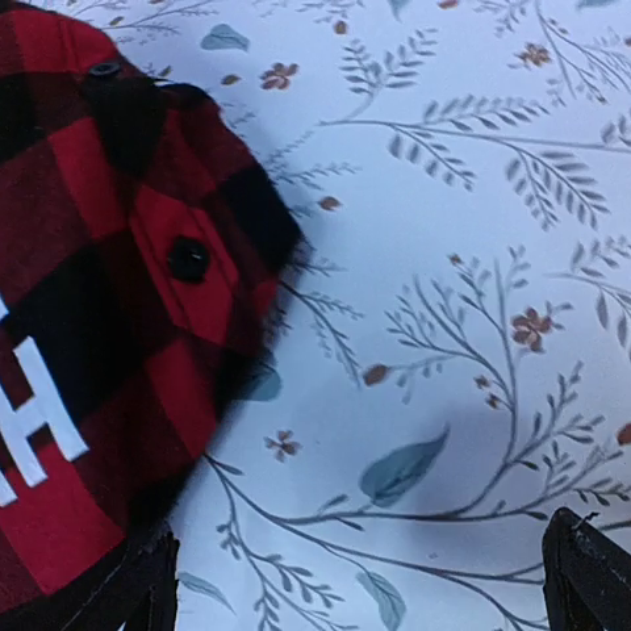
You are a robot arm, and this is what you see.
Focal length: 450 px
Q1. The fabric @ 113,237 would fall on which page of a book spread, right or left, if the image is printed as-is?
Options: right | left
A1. left

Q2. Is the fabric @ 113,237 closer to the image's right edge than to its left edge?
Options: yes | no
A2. no

